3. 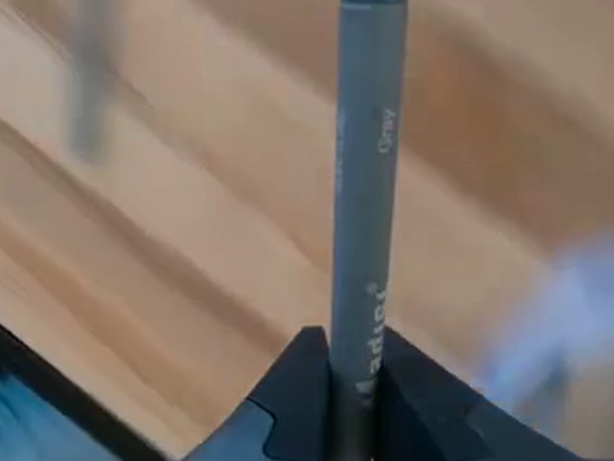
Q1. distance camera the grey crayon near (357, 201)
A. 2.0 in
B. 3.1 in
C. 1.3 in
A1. B

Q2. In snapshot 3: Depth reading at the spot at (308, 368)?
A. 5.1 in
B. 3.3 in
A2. B

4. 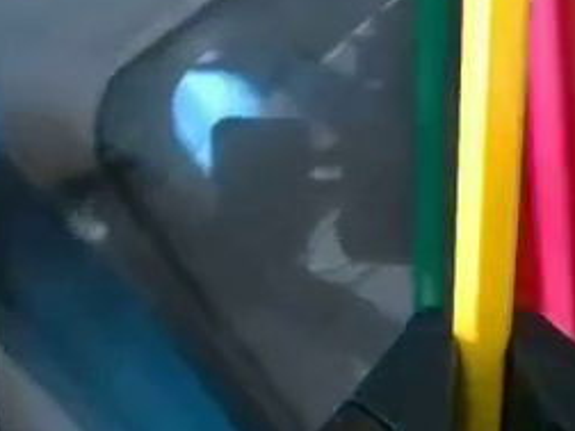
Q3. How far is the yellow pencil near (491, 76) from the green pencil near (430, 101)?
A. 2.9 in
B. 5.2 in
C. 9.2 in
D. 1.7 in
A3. A

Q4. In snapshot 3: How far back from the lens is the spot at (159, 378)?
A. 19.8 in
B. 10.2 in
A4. B

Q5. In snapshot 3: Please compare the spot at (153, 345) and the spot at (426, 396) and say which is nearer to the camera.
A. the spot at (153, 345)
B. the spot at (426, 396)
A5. B

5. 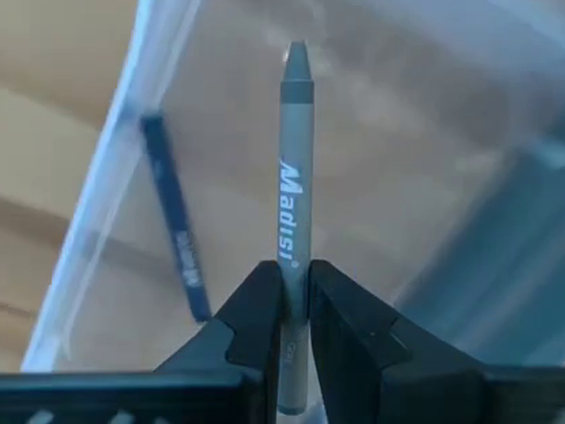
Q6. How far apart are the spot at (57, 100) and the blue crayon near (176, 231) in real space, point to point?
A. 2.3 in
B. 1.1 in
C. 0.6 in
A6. A

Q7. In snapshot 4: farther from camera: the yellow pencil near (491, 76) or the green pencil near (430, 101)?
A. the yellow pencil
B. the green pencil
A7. B

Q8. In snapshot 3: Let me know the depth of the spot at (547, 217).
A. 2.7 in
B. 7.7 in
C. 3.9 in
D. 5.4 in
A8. B

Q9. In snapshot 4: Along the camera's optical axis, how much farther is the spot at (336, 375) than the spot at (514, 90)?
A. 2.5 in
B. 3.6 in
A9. B

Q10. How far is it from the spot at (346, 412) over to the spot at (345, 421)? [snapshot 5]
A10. 0.1 in.

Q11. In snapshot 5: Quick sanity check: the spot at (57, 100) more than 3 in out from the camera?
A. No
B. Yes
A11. B

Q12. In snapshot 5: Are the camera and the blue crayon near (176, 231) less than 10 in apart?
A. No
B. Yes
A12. B

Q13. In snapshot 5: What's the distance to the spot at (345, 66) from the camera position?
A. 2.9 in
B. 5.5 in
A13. B

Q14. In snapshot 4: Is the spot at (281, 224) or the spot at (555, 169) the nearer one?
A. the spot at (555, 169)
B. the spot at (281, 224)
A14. A

